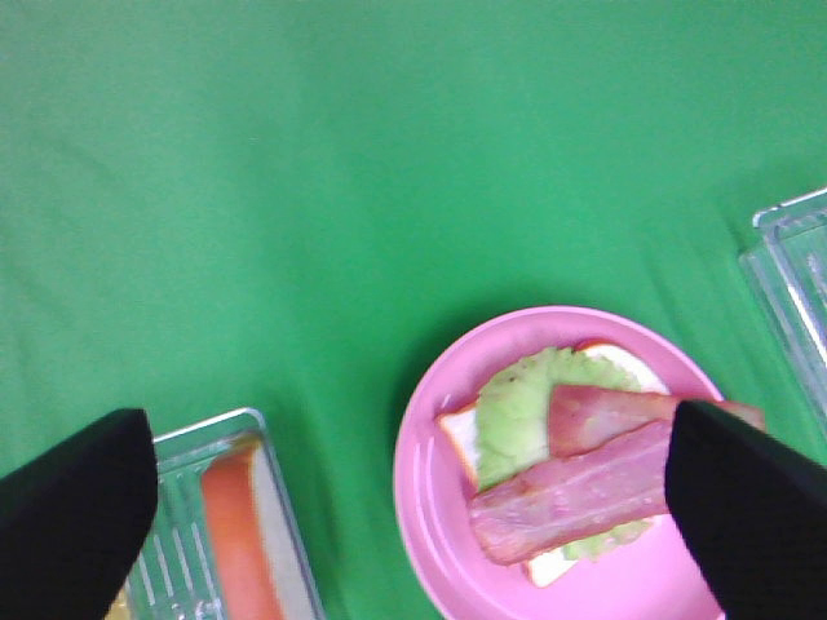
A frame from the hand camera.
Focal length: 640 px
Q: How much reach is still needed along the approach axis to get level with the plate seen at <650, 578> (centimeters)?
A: 19.0cm
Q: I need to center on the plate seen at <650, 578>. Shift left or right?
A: right
